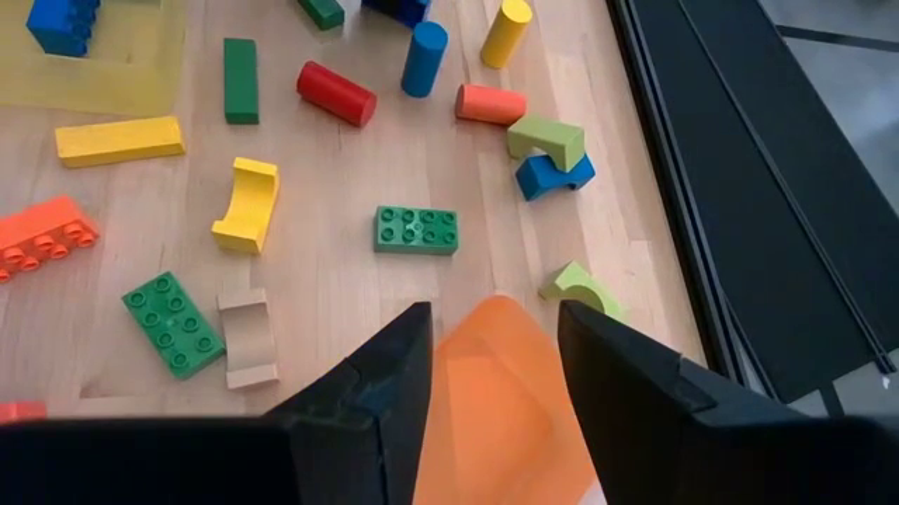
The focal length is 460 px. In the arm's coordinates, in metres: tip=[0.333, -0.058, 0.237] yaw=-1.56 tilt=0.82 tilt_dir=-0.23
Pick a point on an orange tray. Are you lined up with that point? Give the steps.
Orange tray: pixel (503, 450)
Spot straight below the gripper: (379, 414)
Error right in the image ≈ 0.093 m
Error up in the image ≈ -0.023 m
Image right, in the arm's axes = (cos(yaw), sin(yaw)) = (cos(-1.56), sin(-1.56)) = (0.011, -1.000)
Image up, in the arm's axes = (-sin(yaw), cos(yaw)) = (1.000, 0.011)
Move = error right * image right + error up * image up = 0.093 * (0.011, -1.000) + (-0.023) * (1.000, 0.011) = (-0.022, -0.093) m
Target = tip + move = (0.333, -0.058) + (-0.022, -0.093) = (0.311, -0.151) m
Length of the move = sqrt((-0.022)^2 + (-0.093)^2) = 0.096 m
Lined up (within 0.02 m)? 0.096 >= 0.02, so no
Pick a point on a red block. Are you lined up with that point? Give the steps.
Red block: pixel (326, 90)
Spot straight below the gripper: (379, 414)
Error right in the image ≈ -0.064 m
Error up in the image ≈ 0.246 m
Image right, in the arm's axes = (cos(yaw), sin(yaw)) = (cos(-1.56), sin(-1.56)) = (0.011, -1.000)
Image up, in the arm's axes = (-sin(yaw), cos(yaw)) = (1.000, 0.011)
Move = error right * image right + error up * image up = -0.064 * (0.011, -1.000) + 0.246 * (1.000, 0.011) = (0.245, 0.067) m
Target = tip + move = (0.333, -0.058) + (0.245, 0.067) = (0.578, 0.009) m
Length of the move = sqrt(0.245^2 + 0.067^2) = 0.254 m
Lined up (within 0.02 m)? 0.254 >= 0.02, so no
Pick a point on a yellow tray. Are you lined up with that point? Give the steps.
Yellow tray: pixel (120, 82)
Spot straight below the gripper: (379, 414)
Error right in the image ≈ -0.218 m
Error up in the image ≈ 0.234 m
Image right, in the arm's axes = (cos(yaw), sin(yaw)) = (cos(-1.56), sin(-1.56)) = (0.011, -1.000)
Image up, in the arm's axes = (-sin(yaw), cos(yaw)) = (1.000, 0.011)
Move = error right * image right + error up * image up = -0.218 * (0.011, -1.000) + 0.234 * (1.000, 0.011) = (0.232, 0.221) m
Target = tip + move = (0.333, -0.058) + (0.232, 0.221) = (0.565, 0.163) m
Length of the move = sqrt(0.232^2 + 0.221^2) = 0.320 m
Lined up (within 0.02 m)? 0.320 >= 0.02, so no
